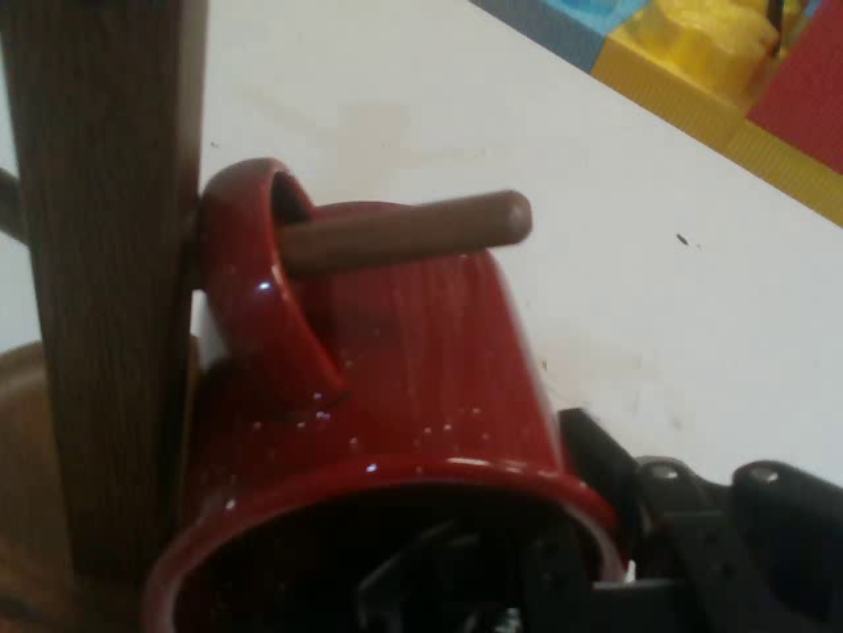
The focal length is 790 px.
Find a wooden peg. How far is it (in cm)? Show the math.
Location: (408, 232)
Edge pixels: (279, 253), (530, 215)
Apparent size = sqrt((530 - 279)^2 + (253 - 215)^2) = 254 px
Real size: about 4.4 cm
Distance from the camera = focal length * real size / apparent size = 790 * 4.4 / 254 = 13.7 cm
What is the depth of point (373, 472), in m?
0.121
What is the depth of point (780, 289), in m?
0.425
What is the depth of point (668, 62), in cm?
76.1
